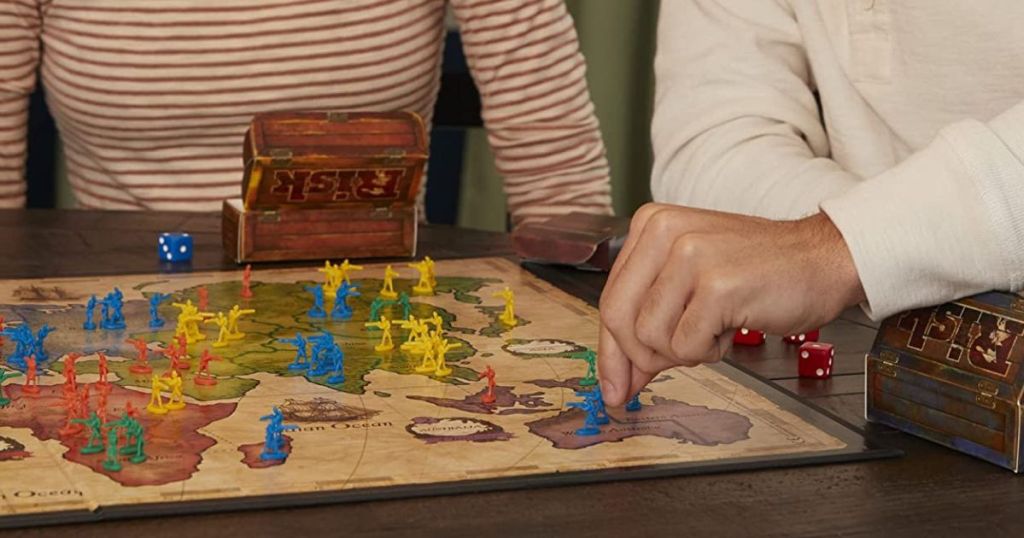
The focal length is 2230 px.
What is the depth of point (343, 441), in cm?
85.2
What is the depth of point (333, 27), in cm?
153.6
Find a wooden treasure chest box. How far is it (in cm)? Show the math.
Position in the image: (327, 188)
Edge pixels: (224, 216), (425, 159)
Span in pixels = √((425 - 224)² + (216 - 159)²) = 209 px
Real span ≈ 11.5 cm
Depth = focal length · real span / span in pixels = 2230 · 11.5 / 209 = 122.7 cm
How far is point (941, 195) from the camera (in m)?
0.860
